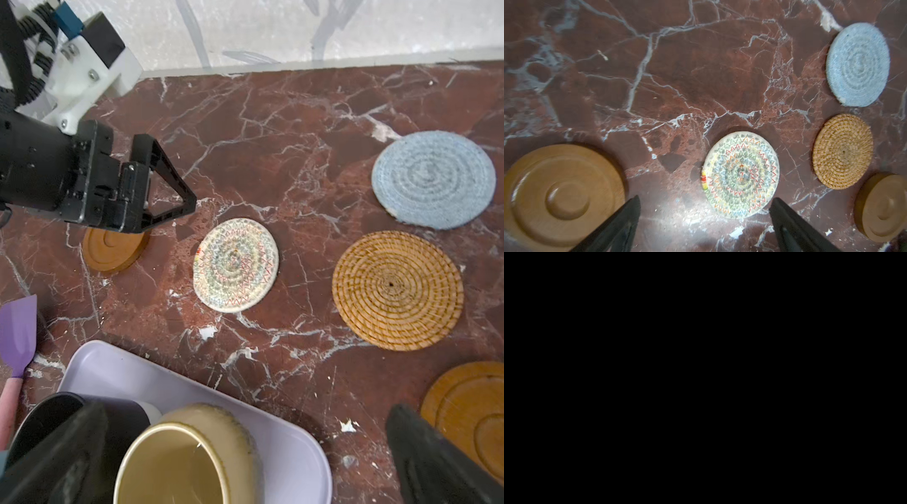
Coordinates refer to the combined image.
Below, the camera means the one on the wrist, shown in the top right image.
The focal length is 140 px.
<question>The distance from the gripper fingertips to the wooden coaster near 562,196 is what?</question>
<answer>Roughly 15.6 centimetres</answer>
<question>The cream coaster near 740,174: how far in front of the fingers, along the direction the hand points?</question>
<answer>Roughly 7.3 centimetres</answer>
<question>how much left or right till im lined up with the cream coaster near 740,174</question>
<answer>4.7 centimetres right</answer>
